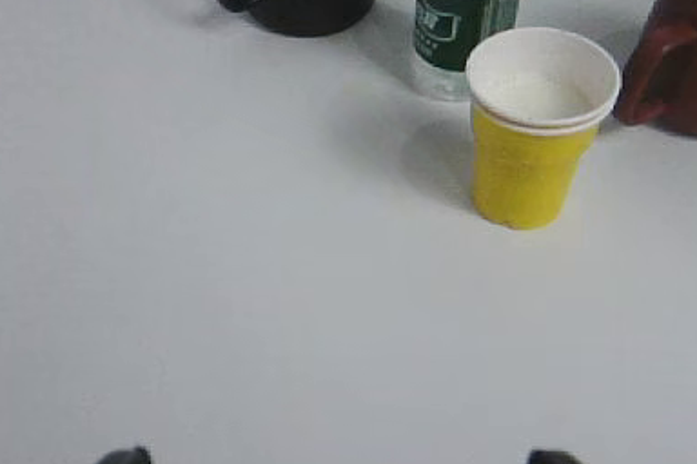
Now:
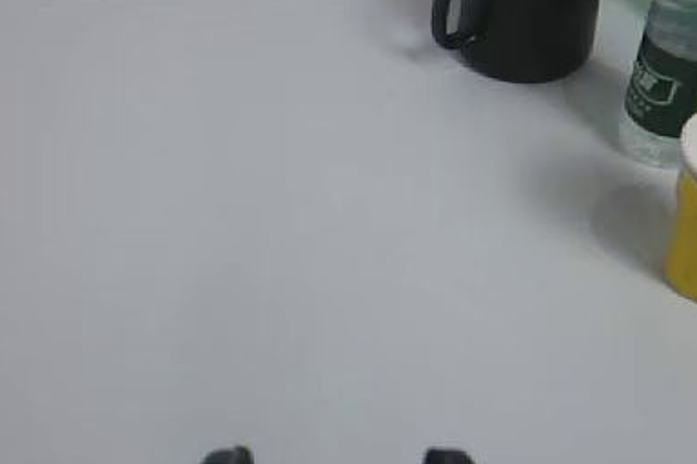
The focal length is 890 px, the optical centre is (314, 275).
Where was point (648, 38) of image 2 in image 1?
out of view
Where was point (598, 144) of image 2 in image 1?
[395, 87]
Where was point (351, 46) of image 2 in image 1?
[134, 21]
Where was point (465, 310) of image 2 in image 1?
[293, 275]
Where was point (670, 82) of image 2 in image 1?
[451, 18]
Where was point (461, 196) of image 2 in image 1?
[272, 160]
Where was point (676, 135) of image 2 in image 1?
[462, 69]
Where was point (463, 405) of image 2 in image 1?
[305, 370]
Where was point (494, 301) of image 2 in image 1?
[320, 261]
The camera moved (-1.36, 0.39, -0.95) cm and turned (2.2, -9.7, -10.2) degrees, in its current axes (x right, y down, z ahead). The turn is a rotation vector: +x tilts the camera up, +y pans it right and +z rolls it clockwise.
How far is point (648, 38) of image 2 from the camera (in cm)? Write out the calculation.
Match in image 1: out of view, so can't triangulate
Depth by eye ≈ 48.9 cm
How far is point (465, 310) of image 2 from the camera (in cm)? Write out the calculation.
Match in image 1: (293, 275)
Lens distortion: small
Without the rotation = (293, 275) rotated by (-2.2, 9.7, 10.2) degrees = (441, 319)
Parallax in x = 441 − 465 = -24 px
Pixels from centre = 441 − 314 = 127 px
Depth = (focal length × move right − pixels from centre × move ahead) ÷ parallax = (890 × (-1.36) − 127 × (-0.95)) ÷ (-24) = (-1210.4 − (-120.65)) ÷ (-24) = -1089.75 ÷ (-24) = 45.4 cm
